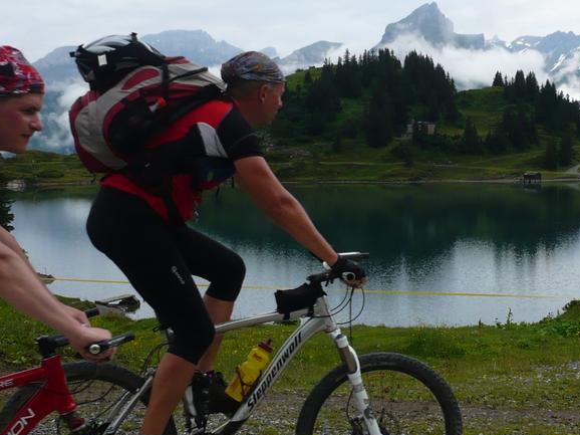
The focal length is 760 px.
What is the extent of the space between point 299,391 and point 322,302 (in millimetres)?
6376

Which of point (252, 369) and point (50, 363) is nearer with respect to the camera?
point (50, 363)

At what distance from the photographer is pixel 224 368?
45.1ft

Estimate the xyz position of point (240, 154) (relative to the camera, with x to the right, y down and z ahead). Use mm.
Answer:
(-262, -340, 4133)

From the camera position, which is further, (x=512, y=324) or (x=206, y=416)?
(x=512, y=324)

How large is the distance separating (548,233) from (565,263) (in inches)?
750

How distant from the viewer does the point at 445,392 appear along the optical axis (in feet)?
15.7

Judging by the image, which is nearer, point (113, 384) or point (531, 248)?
point (113, 384)

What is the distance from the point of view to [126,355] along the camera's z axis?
1505cm

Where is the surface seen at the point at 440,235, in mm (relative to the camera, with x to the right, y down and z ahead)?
(15550, 1881, 77574)

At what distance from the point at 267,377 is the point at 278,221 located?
1067 millimetres

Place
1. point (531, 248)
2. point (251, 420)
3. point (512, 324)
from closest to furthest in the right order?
point (251, 420) → point (512, 324) → point (531, 248)

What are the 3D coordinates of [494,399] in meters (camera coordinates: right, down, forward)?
(2.80, 2.50, 10.22)

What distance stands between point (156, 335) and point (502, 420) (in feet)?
44.1

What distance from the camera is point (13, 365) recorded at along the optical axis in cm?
1271

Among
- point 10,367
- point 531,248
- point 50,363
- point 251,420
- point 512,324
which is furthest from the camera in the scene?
point 531,248

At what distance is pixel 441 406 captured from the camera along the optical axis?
4818mm

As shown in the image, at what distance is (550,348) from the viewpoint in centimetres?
1926

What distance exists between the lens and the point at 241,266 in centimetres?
491

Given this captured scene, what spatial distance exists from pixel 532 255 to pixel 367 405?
6111cm

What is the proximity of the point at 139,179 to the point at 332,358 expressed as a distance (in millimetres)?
11592

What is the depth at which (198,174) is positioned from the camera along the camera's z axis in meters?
4.27

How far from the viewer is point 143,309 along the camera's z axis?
40.5 metres
